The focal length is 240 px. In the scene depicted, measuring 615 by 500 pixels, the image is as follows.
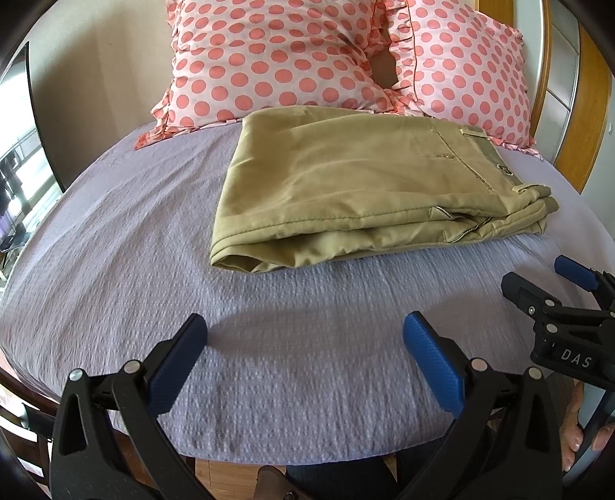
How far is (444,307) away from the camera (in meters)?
0.117

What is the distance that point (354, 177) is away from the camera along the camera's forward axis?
0.528ft

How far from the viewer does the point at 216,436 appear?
0.074m

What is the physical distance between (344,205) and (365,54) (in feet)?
1.631

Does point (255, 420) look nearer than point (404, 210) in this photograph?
Yes

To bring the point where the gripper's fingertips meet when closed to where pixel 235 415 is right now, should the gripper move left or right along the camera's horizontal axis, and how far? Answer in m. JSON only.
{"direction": "left", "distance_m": 0.031}

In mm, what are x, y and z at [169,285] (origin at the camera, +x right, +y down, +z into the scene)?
(-83, 21, 124)

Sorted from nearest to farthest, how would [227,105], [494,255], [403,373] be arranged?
[403,373] < [494,255] < [227,105]

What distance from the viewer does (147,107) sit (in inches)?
17.37

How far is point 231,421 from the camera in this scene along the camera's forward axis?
79 mm

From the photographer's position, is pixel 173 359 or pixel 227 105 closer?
pixel 173 359

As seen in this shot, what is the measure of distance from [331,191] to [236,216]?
0.061m

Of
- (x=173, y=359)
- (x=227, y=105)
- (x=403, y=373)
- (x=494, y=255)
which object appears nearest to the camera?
(x=173, y=359)

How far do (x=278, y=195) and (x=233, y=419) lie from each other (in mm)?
128

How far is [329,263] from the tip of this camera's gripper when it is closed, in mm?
32

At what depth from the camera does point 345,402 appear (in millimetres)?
87

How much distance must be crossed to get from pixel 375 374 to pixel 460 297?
7.3 cm

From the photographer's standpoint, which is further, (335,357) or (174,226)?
(174,226)

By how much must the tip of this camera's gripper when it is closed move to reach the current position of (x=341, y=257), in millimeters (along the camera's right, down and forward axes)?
(20, -31, 2)

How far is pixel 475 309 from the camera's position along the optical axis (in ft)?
0.375

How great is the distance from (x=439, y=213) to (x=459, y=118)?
396 millimetres

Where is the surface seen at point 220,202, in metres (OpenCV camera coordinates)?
(-0.054, -0.030, 0.138)

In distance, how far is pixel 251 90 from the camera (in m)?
0.308

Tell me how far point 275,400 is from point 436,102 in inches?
19.86

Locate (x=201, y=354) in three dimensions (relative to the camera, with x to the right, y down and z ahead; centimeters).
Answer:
(-5.2, 5.1, 10.0)

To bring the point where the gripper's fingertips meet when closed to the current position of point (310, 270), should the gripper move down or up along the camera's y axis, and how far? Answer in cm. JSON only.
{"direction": "up", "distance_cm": 2.3}

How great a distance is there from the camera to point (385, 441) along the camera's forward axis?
2.85 inches
